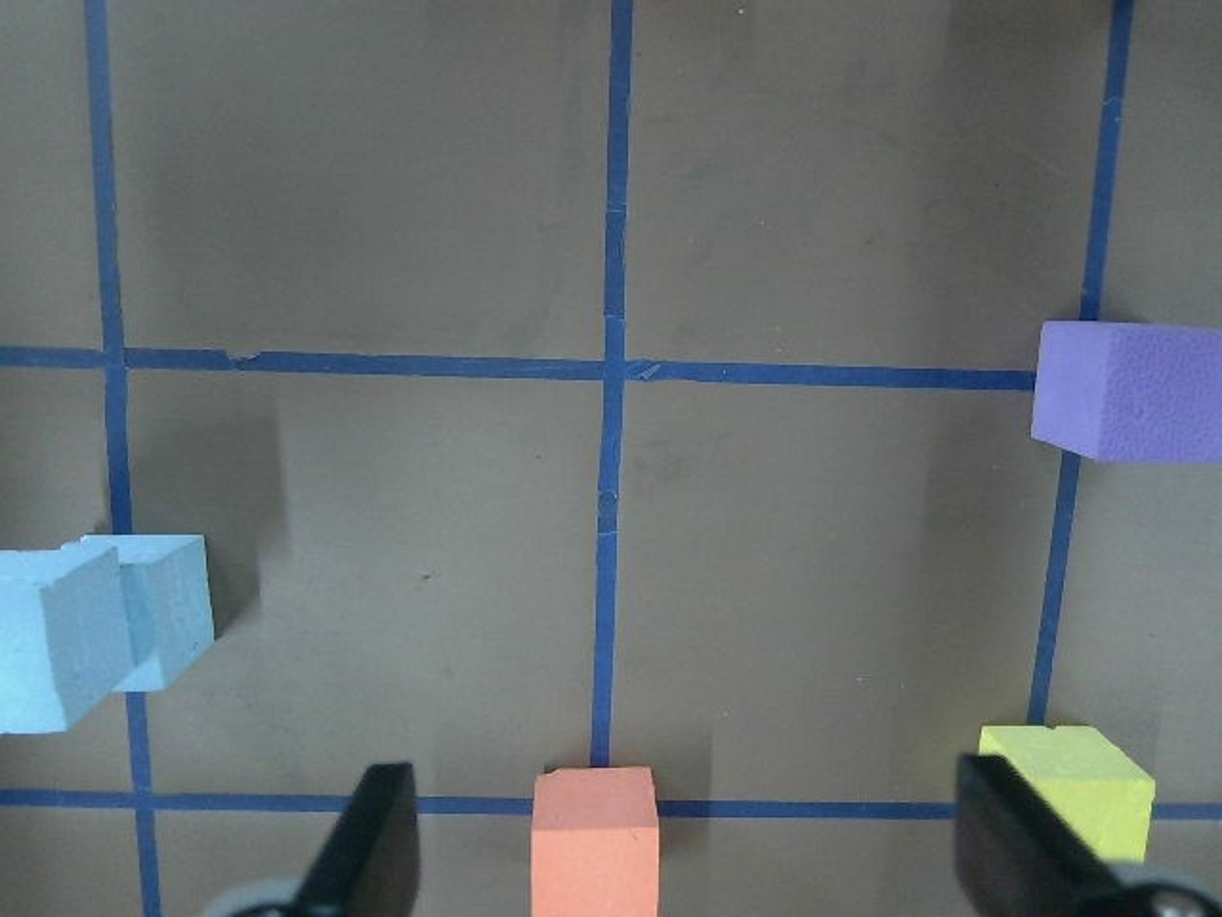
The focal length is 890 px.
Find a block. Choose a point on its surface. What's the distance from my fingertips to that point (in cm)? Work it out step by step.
Where the fingertips would meet: at (680, 778), depth: about 16.0 cm
Block: at (596, 816), depth: about 43.6 cm
Ahead = object depth - fingertip depth = 43.6 - 16.0 = 27.6 cm
Right of the fingertips: about -2.1 cm
Down from the fingertips: about 11.8 cm
Distance = sqrt(ahead^2 + right^2 + down^2) = sqrt(27.6^2 + (-2.1)^2 + 11.8^2) = 30.1 cm
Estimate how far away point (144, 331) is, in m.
0.433
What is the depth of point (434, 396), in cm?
44.2
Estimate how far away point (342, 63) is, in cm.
41.3
